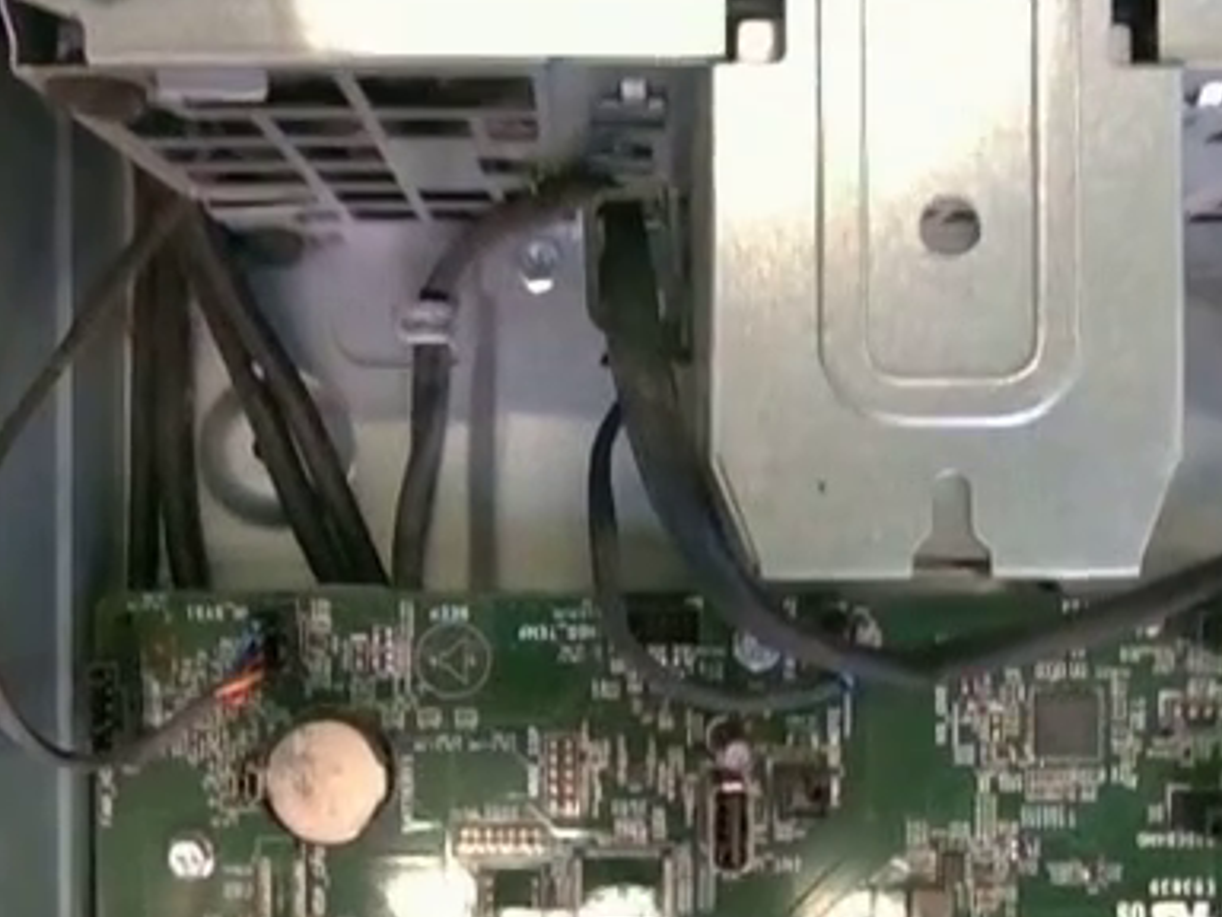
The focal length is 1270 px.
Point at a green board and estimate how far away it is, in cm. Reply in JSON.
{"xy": [1058, 784], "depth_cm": 21.0}
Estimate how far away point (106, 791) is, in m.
0.210
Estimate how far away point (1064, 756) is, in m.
0.210
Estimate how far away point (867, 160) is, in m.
0.128
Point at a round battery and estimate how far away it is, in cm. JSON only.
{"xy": [329, 784], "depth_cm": 20.4}
